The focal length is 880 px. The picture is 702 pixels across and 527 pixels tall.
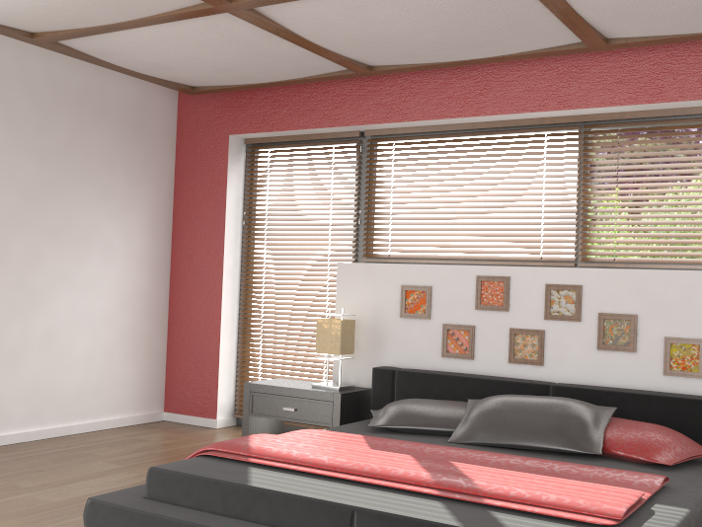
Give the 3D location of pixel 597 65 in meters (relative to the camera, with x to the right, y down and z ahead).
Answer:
(1.37, -1.11, 4.99)

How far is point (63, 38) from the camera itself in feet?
15.8

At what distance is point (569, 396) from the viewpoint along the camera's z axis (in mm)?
4690

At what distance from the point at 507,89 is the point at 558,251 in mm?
1001

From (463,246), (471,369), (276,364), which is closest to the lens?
(471,369)

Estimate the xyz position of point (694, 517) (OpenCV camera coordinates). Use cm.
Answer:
(120, 89, 313)

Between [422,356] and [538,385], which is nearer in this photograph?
[538,385]

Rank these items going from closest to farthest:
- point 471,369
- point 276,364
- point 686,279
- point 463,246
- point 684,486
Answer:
1. point 684,486
2. point 686,279
3. point 471,369
4. point 463,246
5. point 276,364

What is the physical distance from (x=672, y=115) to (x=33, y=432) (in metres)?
4.22

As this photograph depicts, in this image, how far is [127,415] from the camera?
6.11m

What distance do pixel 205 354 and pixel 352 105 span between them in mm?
2065

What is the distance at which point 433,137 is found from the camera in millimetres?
5646

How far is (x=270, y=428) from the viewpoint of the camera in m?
5.59

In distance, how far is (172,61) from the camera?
5100 mm

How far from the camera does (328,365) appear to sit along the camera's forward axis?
5.39 m

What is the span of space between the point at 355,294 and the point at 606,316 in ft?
5.09

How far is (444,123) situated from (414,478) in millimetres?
2928

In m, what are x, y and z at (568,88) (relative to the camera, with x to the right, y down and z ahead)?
(1.23, -1.00, 5.06)

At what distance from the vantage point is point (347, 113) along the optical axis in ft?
18.9

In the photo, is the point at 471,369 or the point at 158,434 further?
the point at 158,434

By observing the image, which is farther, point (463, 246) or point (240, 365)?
point (240, 365)

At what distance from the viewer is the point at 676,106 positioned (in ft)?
16.0

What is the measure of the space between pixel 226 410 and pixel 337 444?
105 inches
